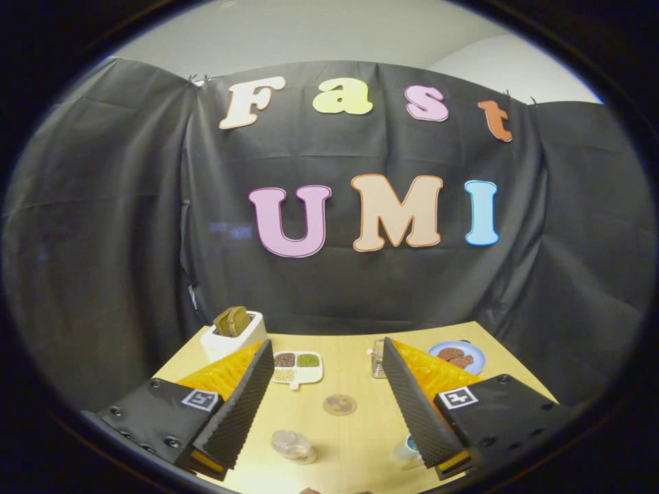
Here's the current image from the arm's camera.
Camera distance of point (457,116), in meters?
0.74
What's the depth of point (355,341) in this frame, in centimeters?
70
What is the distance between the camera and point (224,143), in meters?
0.79
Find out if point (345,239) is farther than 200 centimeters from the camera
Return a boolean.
false
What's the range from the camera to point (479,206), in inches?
31
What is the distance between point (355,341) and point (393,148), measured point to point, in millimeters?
829
